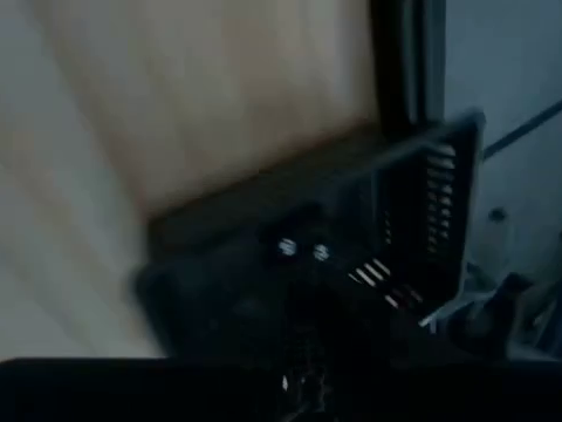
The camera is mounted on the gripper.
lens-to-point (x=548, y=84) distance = 187.2 cm
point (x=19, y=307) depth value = 14.2 cm
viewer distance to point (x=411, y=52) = 17.6 cm
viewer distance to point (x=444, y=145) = 18.0 cm
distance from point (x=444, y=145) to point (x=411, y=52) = 4.5 cm
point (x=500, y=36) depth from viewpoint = 154.2 cm
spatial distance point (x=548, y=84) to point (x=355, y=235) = 214.6 cm
